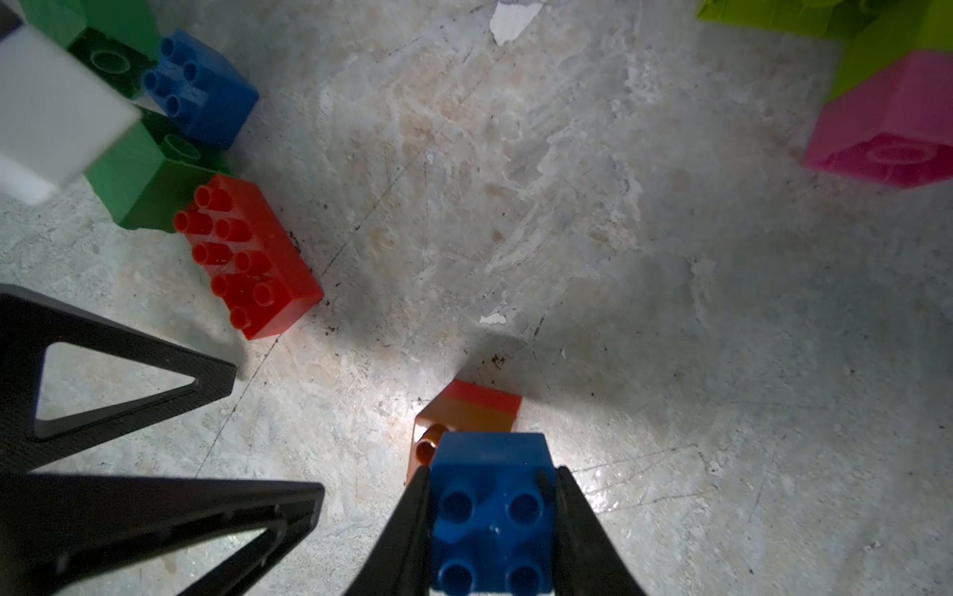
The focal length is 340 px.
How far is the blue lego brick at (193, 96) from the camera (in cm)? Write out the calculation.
Actual size ~ 3.7 cm
Opposite edges: (176, 125), (219, 54)
Apparent size = sqrt((219 - 176)**2 + (125 - 54)**2) = 83 px
Depth = focal length * actual size / apparent size = 340 * 3.7 / 83 = 15.2 cm
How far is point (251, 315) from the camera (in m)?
0.148
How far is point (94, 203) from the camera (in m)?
0.185
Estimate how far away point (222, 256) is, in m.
0.149
